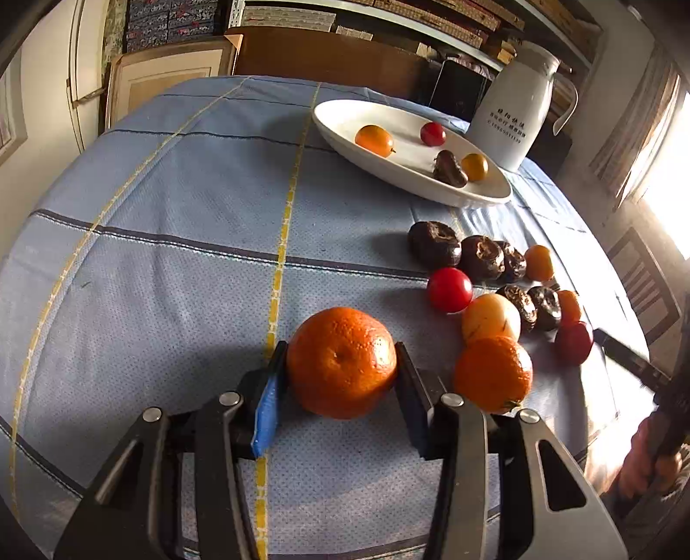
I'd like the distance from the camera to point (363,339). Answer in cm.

9.6

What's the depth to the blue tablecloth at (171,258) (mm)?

141

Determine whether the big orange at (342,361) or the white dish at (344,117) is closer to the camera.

big orange

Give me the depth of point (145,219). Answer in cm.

15.3

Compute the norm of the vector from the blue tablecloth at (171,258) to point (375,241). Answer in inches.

5.6

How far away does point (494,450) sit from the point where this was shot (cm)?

6.2

